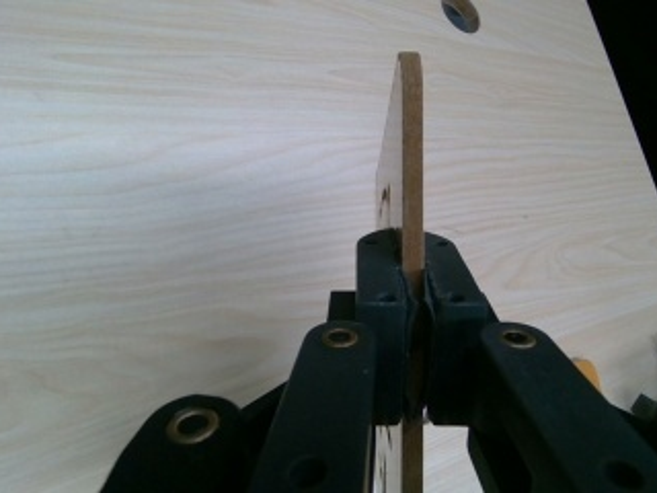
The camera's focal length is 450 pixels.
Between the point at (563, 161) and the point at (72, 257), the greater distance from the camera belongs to the point at (563, 161).
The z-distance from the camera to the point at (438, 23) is 41 cm.
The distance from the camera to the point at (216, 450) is 6 cm.
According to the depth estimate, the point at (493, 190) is 39 cm from the camera.
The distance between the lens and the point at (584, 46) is 53 cm.
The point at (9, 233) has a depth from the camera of 23 cm.
